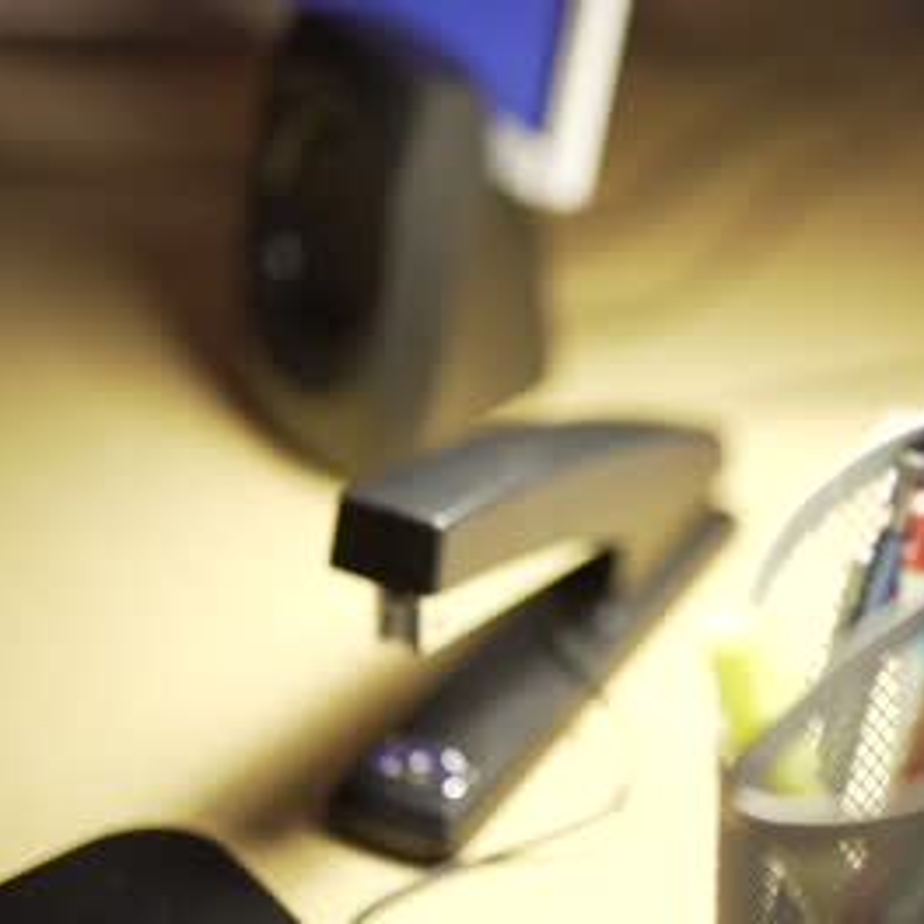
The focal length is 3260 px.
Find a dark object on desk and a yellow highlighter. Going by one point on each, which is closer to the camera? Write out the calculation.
Dark object on desk: pixel (379, 257), depth ≈ 87.1 cm
Yellow highlighter: pixel (757, 698), depth ≈ 62.5 cm
Comparison: 62.5 < 87.1
Closer: yellow highlighter
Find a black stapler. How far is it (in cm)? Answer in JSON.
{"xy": [533, 631], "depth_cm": 81.2}
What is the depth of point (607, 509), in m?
0.805
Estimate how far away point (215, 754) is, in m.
0.780
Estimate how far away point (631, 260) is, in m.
1.025
